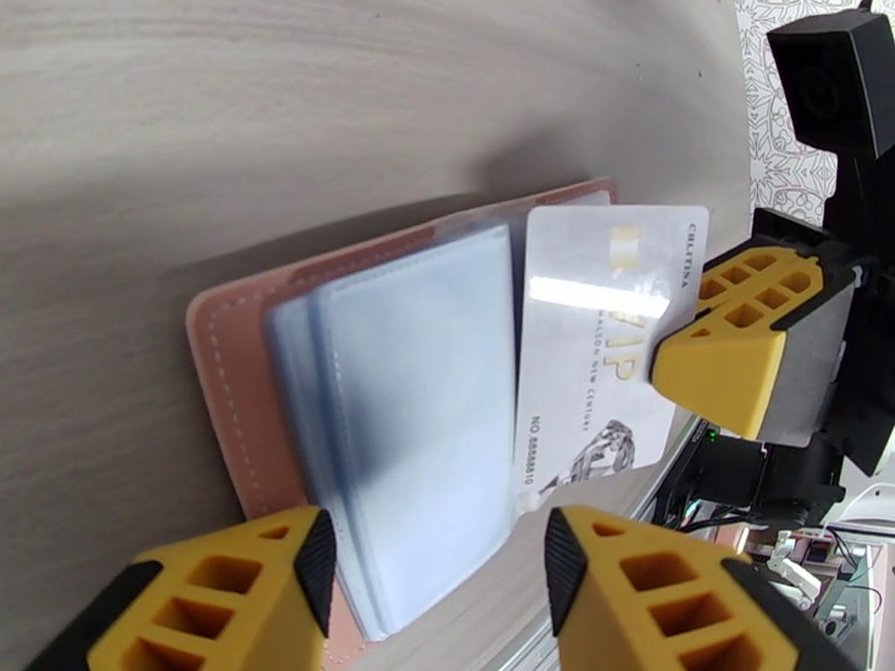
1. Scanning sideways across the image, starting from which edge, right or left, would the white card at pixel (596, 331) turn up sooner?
Right.
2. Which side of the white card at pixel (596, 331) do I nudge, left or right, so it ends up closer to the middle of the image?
Right.
